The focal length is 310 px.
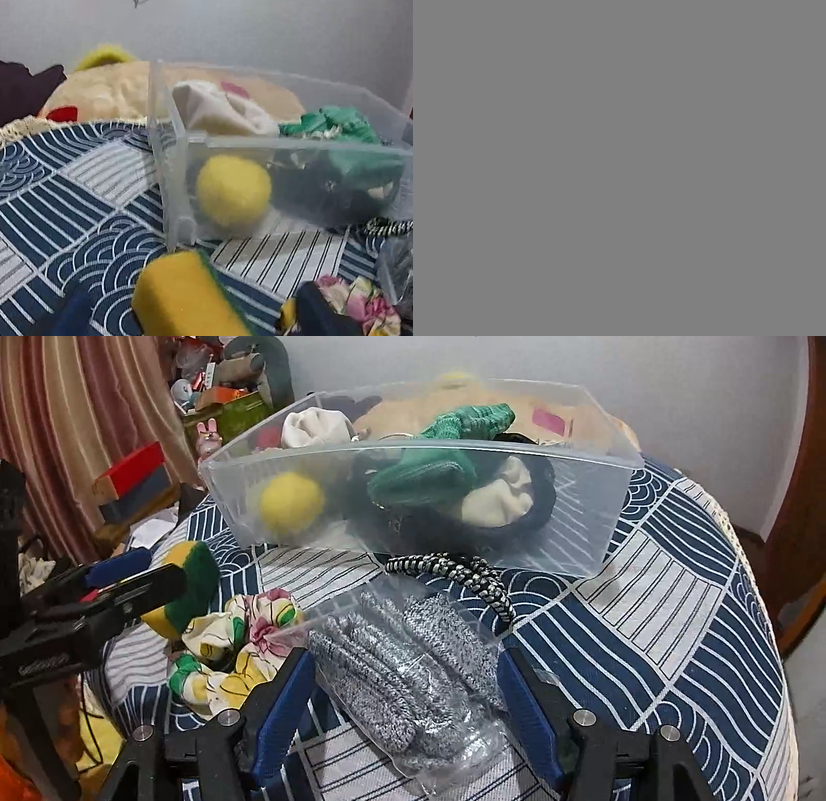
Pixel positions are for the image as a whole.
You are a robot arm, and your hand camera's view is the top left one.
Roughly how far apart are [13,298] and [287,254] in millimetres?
170

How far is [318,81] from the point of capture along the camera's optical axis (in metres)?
0.318

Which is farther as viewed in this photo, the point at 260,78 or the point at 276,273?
the point at 260,78

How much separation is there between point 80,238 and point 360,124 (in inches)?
9.02

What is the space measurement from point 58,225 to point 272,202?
0.457 feet

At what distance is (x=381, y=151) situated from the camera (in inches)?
7.03

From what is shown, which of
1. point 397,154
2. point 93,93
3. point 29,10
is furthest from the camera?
point 29,10

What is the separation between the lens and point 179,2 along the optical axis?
1.374m

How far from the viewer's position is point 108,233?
0.186 meters

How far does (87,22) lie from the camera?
1306 millimetres

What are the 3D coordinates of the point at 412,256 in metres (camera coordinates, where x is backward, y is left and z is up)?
(-0.153, -0.128, -0.050)

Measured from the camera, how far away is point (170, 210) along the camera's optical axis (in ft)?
0.545

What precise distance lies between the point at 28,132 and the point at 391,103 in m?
2.392

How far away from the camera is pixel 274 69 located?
1.684 m

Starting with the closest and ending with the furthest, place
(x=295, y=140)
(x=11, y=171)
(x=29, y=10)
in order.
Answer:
1. (x=295, y=140)
2. (x=11, y=171)
3. (x=29, y=10)

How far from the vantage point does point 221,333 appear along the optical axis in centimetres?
10.3

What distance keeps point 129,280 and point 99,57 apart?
4.795 ft

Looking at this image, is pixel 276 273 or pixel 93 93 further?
pixel 93 93

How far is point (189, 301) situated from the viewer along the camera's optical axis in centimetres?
11.2

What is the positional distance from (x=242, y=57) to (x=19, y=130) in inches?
58.12

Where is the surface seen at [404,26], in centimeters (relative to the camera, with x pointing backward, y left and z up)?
(-170.0, -141.3, 105.9)

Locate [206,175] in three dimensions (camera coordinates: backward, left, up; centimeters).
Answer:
(-15.7, 0.0, -0.4)
